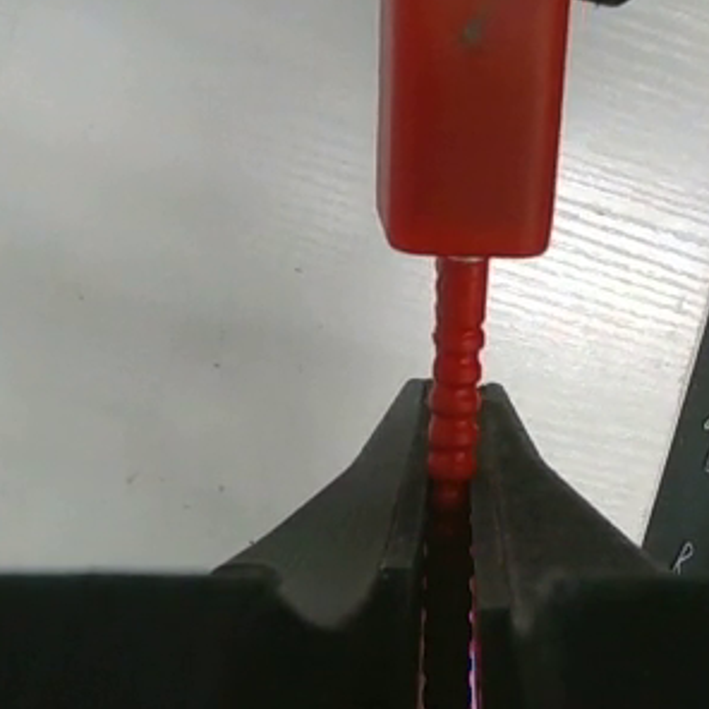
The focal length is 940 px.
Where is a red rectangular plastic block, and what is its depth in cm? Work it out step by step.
Pixel: (475, 10)
Endpoints: (382, 95), (562, 99)
Size in the image = sqrt((562 - 382)**2 + (99 - 95)**2) = 180 px
True size ~ 1.7 cm
Distance from the camera = focal length * true size / size in the image = 940 * 1.7 / 180 = 8.9 cm
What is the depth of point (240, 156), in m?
0.235
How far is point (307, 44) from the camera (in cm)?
23.6
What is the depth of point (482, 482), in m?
0.101
